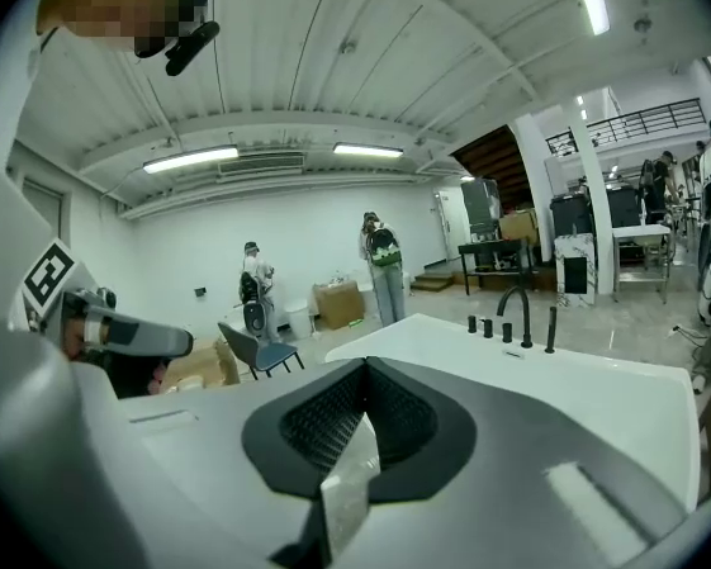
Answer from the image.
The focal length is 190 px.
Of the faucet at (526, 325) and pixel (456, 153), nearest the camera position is the faucet at (526, 325).
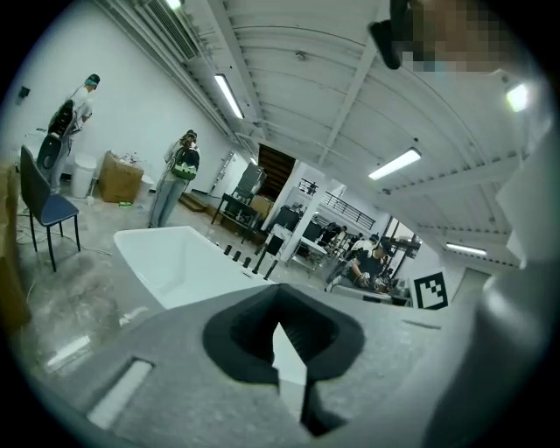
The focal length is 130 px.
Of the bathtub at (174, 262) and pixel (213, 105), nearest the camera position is the bathtub at (174, 262).
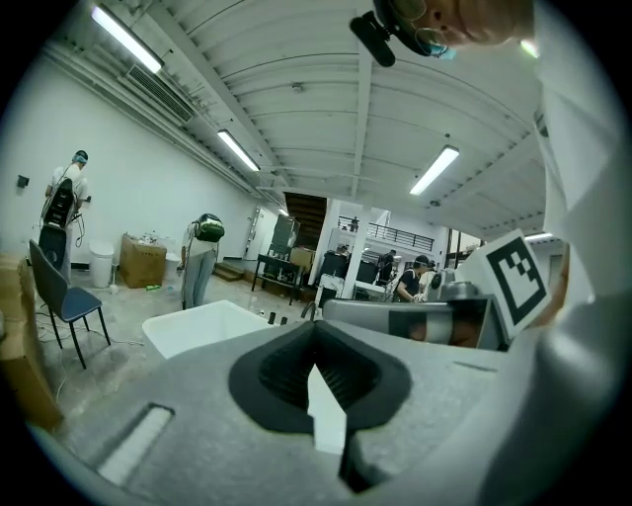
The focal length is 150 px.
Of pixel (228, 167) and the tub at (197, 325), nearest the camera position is the tub at (197, 325).
